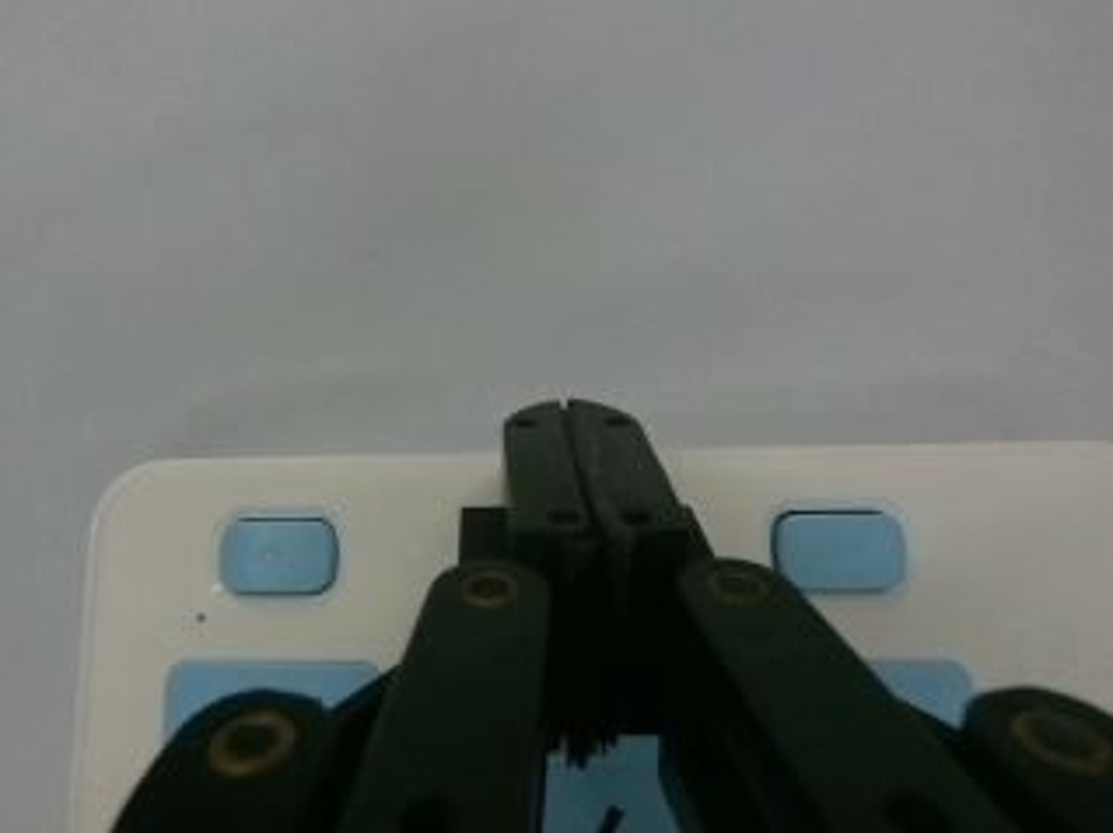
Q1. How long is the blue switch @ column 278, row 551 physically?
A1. 0.018 metres

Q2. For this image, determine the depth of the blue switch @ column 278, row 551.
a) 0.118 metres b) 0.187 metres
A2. a)

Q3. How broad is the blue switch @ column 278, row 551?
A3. 0.011 metres

